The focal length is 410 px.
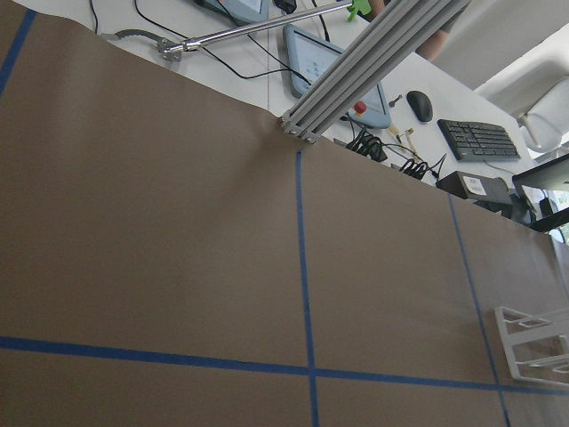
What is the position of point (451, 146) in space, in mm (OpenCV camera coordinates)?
(522, -218, 1299)

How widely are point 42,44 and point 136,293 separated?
0.32 metres

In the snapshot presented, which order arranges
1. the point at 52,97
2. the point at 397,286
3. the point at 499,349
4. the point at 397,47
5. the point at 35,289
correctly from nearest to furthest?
the point at 35,289 → the point at 52,97 → the point at 397,47 → the point at 397,286 → the point at 499,349

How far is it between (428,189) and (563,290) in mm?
468

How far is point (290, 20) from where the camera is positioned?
1.00m

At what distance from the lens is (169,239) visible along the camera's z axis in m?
0.50

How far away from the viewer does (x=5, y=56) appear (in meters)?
0.46

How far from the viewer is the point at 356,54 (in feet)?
1.74

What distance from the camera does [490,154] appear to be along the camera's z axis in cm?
139.2

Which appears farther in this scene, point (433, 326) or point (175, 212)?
point (433, 326)

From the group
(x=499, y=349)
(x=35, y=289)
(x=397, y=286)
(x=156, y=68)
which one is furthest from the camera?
(x=499, y=349)

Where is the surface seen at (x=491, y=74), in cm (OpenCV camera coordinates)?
(110.4, -75.8, 220.8)

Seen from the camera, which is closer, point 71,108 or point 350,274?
point 71,108

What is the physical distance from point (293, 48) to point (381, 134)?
1.103 feet

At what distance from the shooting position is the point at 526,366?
2.652ft

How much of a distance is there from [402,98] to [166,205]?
995mm

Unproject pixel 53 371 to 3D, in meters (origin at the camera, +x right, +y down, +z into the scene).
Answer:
(-0.209, 0.141, 0.373)

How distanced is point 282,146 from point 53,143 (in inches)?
14.13

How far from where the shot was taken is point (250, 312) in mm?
536

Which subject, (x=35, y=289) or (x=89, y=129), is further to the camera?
(x=89, y=129)

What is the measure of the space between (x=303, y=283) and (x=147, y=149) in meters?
0.28

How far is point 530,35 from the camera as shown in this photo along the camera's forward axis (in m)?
2.07

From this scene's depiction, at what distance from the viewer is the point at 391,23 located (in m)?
0.49
